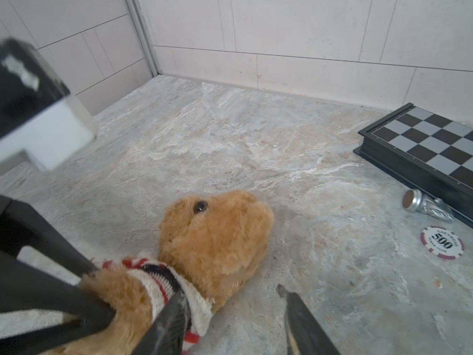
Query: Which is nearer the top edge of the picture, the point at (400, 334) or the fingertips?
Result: The fingertips.
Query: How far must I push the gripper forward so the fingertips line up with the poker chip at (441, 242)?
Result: 15.1 cm.
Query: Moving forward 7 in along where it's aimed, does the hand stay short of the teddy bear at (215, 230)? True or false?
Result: False.
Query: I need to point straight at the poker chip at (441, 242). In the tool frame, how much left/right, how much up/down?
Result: Right: 25.7 cm; down: 10.6 cm.
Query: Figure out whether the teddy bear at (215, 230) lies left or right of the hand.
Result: Left.
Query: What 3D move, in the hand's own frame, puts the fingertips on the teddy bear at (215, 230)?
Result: Left: 1.1 cm; down: 5.1 cm; forward: 10.7 cm.
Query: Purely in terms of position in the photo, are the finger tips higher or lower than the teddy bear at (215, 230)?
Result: Lower.
